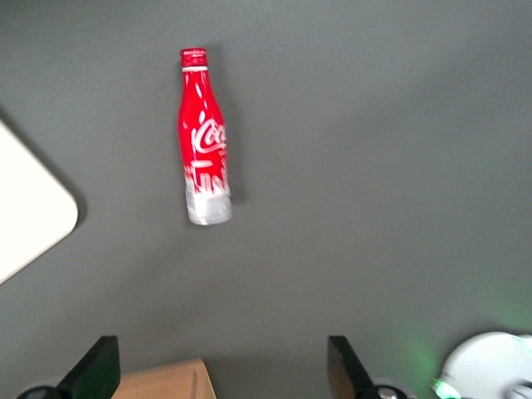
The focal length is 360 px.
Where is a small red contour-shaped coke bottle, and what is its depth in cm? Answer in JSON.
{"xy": [203, 138], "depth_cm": 37.0}
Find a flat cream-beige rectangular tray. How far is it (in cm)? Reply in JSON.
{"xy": [7, 221], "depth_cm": 43.0}
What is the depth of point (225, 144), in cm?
39.1
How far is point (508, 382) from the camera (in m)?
0.522
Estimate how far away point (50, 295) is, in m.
0.472
